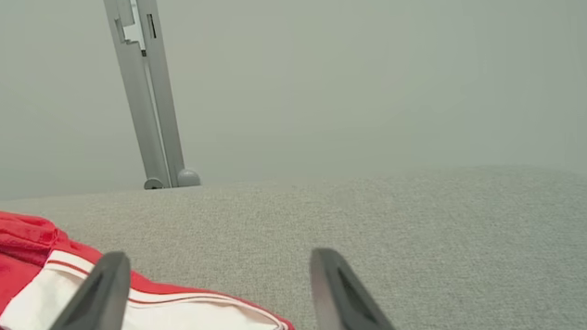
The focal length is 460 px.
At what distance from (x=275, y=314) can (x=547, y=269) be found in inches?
7.83

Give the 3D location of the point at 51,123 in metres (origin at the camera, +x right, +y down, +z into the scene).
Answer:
(-0.411, -0.075, 0.740)

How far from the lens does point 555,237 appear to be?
0.383 m

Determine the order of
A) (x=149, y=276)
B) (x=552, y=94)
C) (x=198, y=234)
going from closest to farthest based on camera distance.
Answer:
(x=149, y=276) → (x=198, y=234) → (x=552, y=94)

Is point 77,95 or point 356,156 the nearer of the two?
point 77,95

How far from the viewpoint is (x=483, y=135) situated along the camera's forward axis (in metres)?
0.807

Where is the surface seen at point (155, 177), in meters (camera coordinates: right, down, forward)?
(-0.245, 0.021, 0.798)

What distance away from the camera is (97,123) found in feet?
2.448

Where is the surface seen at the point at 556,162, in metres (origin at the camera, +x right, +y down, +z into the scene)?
(0.417, 0.001, 0.833)

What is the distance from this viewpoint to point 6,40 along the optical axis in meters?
0.680

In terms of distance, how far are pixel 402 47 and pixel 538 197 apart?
0.362 metres

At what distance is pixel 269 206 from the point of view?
1.423 feet

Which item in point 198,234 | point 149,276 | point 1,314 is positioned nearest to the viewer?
point 1,314

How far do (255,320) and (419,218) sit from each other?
0.201m

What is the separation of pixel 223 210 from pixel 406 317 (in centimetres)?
19.8

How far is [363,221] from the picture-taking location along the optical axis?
40.5cm

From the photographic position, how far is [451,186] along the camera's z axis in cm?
46.3

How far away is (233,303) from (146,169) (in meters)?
0.575

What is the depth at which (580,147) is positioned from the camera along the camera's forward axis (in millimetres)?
824

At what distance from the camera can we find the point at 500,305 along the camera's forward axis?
0.309 m

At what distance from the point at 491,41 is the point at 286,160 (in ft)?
1.120

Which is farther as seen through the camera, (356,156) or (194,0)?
(356,156)
